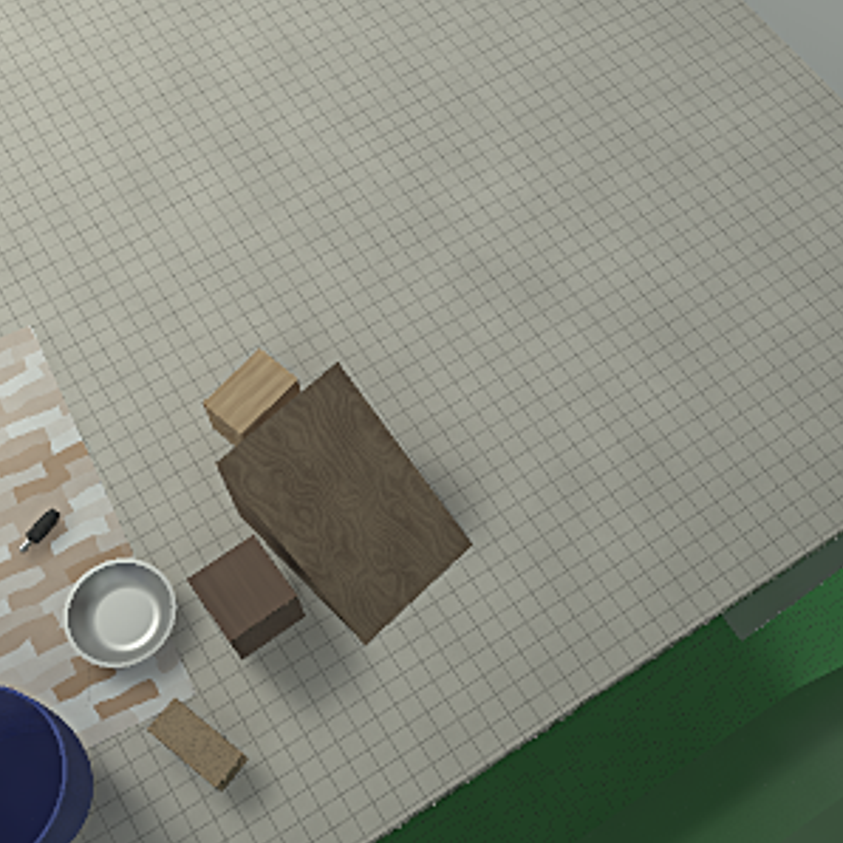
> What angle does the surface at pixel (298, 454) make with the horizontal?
35°
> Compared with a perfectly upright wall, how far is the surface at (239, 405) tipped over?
89°
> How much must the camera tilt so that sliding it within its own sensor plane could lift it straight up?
64°
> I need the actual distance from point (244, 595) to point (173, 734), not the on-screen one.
10.2 centimeters
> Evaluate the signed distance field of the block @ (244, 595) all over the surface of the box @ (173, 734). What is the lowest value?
4.7 centimeters
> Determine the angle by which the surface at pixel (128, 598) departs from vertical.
88°
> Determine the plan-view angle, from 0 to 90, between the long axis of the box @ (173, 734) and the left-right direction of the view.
37°
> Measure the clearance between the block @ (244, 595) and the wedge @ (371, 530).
0.9 centimeters
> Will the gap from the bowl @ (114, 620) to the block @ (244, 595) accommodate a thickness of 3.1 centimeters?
nope
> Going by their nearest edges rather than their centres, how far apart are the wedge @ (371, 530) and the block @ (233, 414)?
2.9 centimeters
